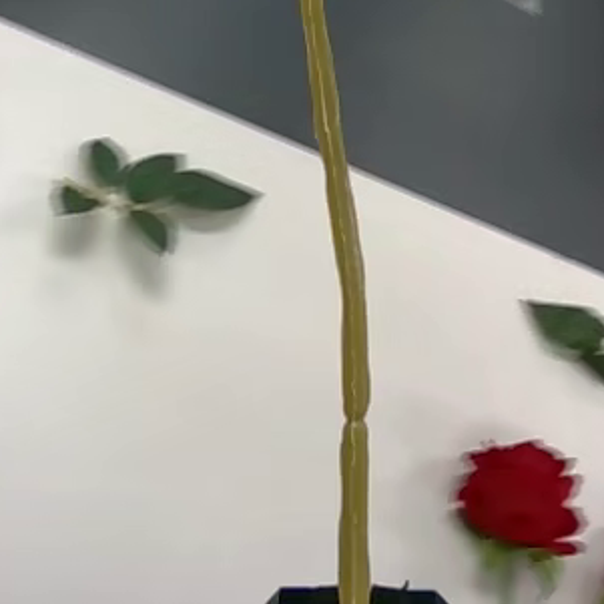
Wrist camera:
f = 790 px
(1) How wide is the red rose near (x=526, y=492), for grasping purposes? [centimetres]
Solution: about 6.6 centimeters
